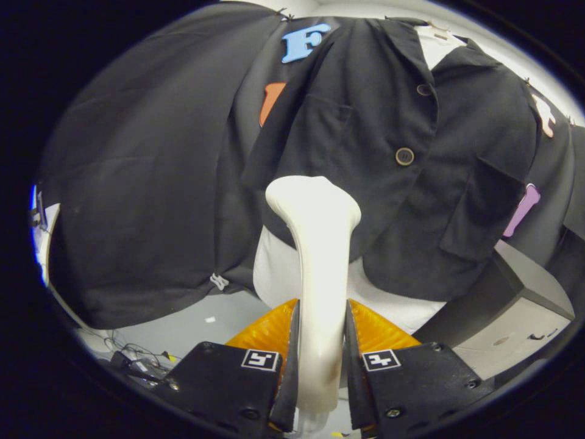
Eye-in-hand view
viewer distance to the surface at x=220, y=115 (centimetres) = 74.2
camera depth of the surface at x=245, y=129 (centimetres) = 80.3
deeper of the surface at x=431, y=182 and the surface at x=428, y=319 = surface at x=428, y=319
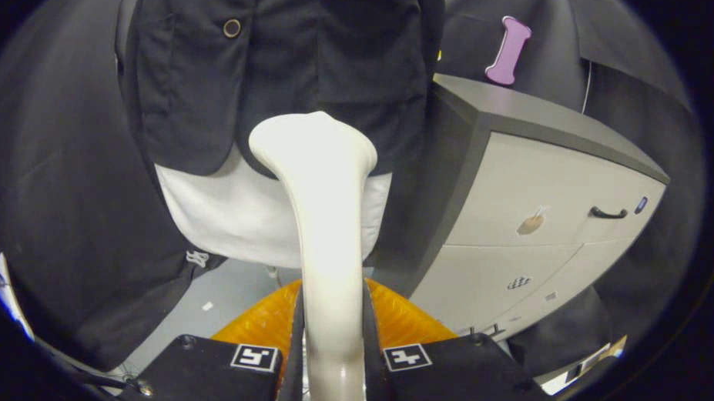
viewer distance to the surface at x=220, y=280 (centimetres) = 120.5
camera depth of the surface at x=214, y=76 (centimetres) = 19.6
deeper of the surface at x=433, y=238 and the surface at x=289, y=81 = surface at x=433, y=238
